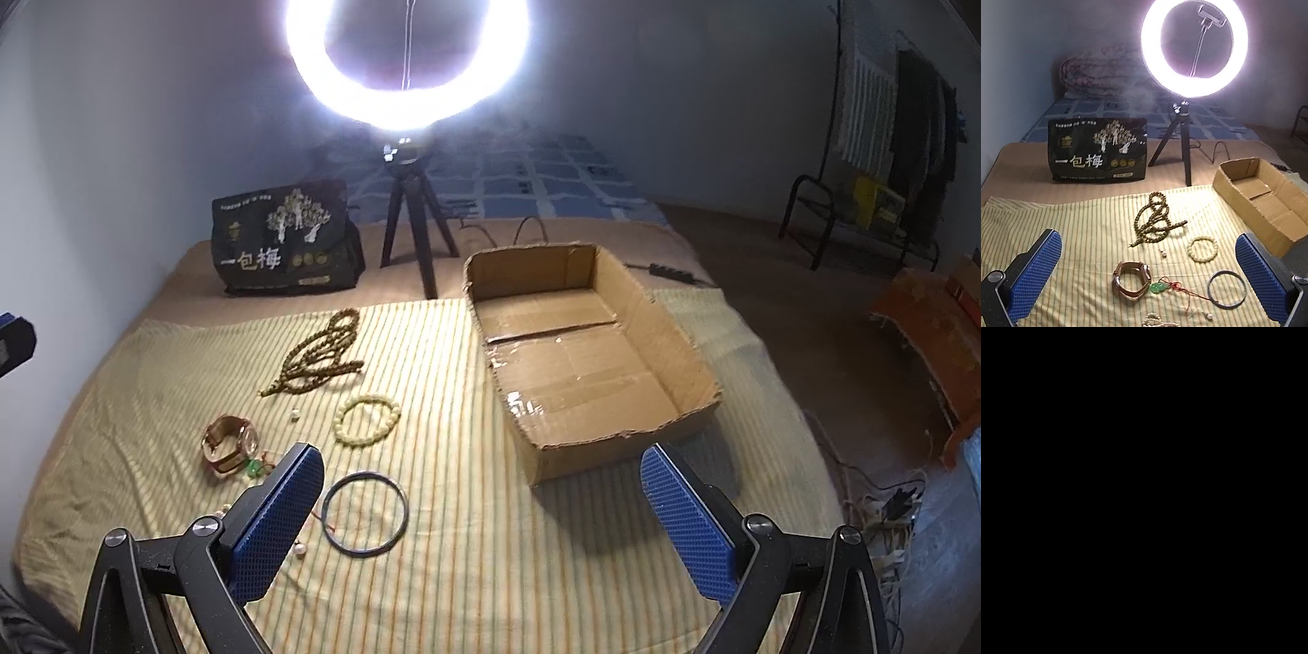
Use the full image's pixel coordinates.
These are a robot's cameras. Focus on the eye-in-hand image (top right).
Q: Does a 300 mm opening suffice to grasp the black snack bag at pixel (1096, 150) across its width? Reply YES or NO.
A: YES.
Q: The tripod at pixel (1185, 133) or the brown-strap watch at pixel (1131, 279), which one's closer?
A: The brown-strap watch.
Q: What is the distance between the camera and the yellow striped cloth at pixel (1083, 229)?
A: 382 mm.
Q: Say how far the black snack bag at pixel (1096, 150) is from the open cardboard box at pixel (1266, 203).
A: 430 mm.
